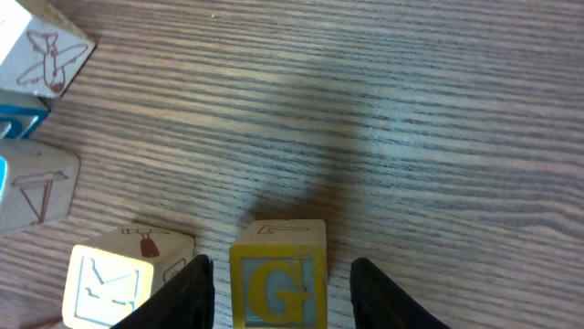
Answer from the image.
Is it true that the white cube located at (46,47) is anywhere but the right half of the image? yes
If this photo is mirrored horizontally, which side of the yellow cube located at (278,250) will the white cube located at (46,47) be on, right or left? right
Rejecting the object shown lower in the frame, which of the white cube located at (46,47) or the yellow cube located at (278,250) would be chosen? the white cube
